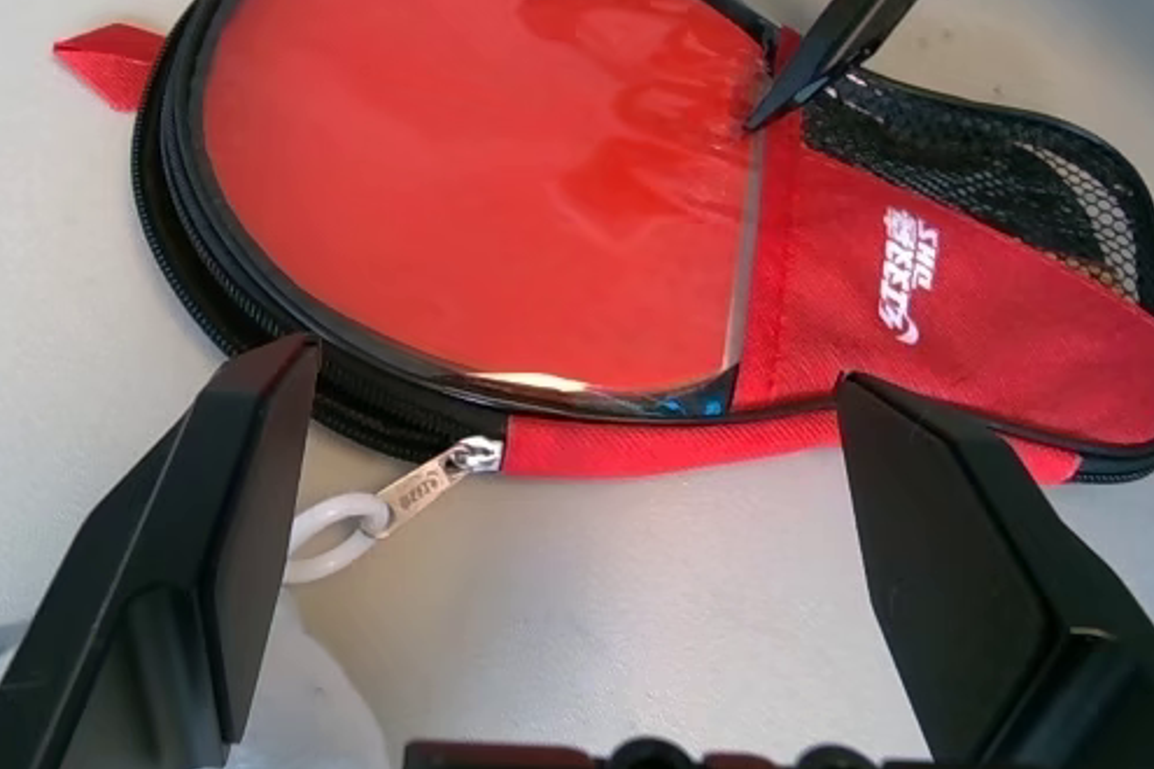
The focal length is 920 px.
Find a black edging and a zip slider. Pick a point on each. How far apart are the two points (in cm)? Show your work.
Black edging: at (411, 415), depth ≈ 21.7 cm
Zip slider: at (479, 453), depth ≈ 21.7 cm
Offset in the image plane ≈ 1.8 cm
Depth offset = 21.7 - 21.7 = 0.0 cm
Distance = √(offset in the image plane² + depth offset²) = √(1.8² + 0.0²) = 1.8 cm
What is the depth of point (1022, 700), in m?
0.081
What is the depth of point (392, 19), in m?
0.260
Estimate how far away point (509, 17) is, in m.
0.270
